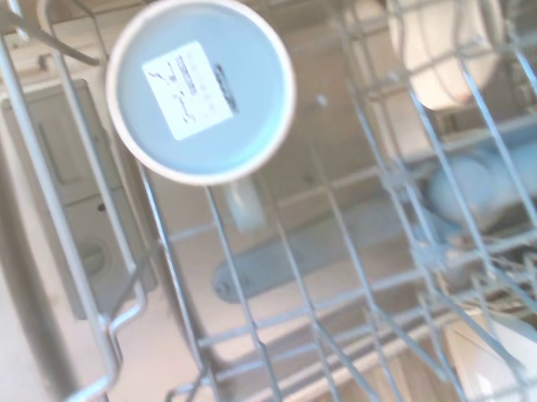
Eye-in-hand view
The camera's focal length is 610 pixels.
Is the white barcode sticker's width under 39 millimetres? yes
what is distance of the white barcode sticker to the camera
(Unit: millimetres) 256 millimetres
